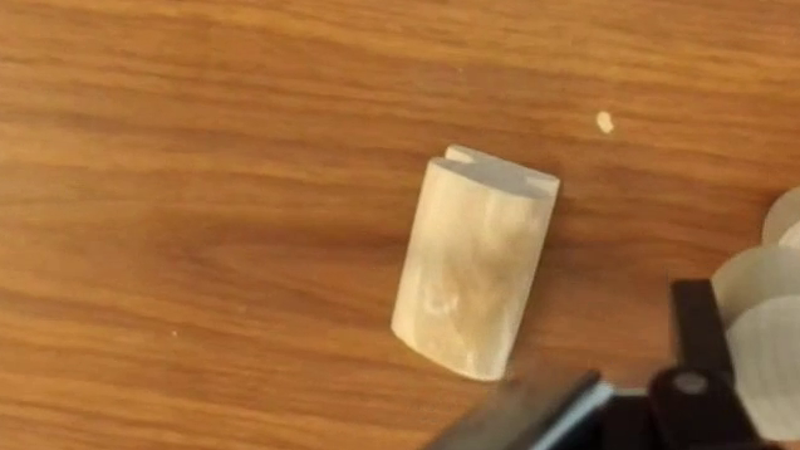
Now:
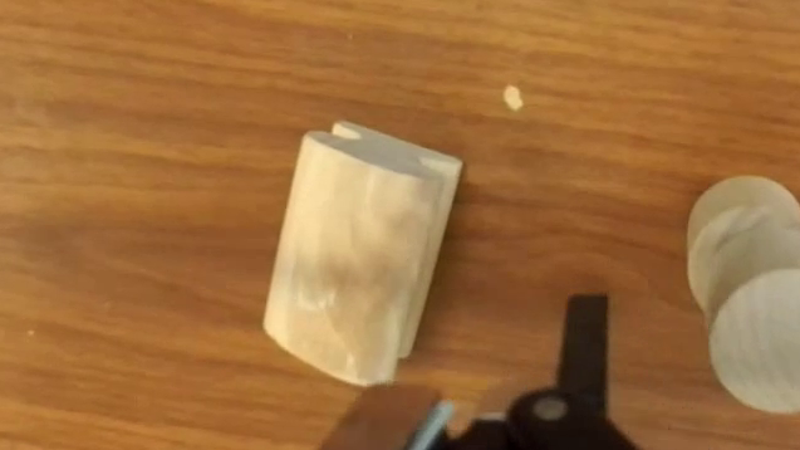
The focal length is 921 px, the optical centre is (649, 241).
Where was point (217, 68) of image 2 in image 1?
[343, 99]
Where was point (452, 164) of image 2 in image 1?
[552, 182]
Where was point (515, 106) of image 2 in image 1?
[607, 129]
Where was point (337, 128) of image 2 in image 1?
[450, 152]
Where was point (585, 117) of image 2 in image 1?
[669, 138]
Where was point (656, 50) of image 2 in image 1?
[733, 79]
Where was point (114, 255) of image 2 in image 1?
[250, 265]
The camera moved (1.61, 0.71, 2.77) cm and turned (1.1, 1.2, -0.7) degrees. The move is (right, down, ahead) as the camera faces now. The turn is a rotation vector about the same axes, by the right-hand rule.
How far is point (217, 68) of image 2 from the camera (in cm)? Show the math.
Match in image 1: (343, 99)
Lens distortion: small
With the camera's turn undone = (343, 99) rotated by (-1.1, -1.2, 0.7) degrees = (324, 112)
Parallax in x = 324 - 217 = 107 px
Pixels from centre = 324 - 649 = -325 px
Depth = (focal length × move right - pixels from centre × move ahead) / parallax = (921 × 1.61 - (-325) × 2.77) / 107 = (1482.81 - (-900.25)) / 107 = 2383.06 / 107 = 22.3 cm
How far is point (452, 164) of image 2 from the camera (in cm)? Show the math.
Match in image 1: (552, 182)
Lens distortion: small
With the camera's turn undone = (552, 182) rotated by (-1.1, -1.2, 0.7) degrees = (533, 198)
Parallax in x = 533 - 452 = 81 px
Pixels from centre = 533 - 649 = -116 px
Depth = (focal length × move right - pixels from centre × move ahead) / parallax = (921 × 1.61 - (-116) × 2.77) / 81 = (1482.81 - (-321.32)) / 81 = 1804.13 / 81 = 22.3 cm
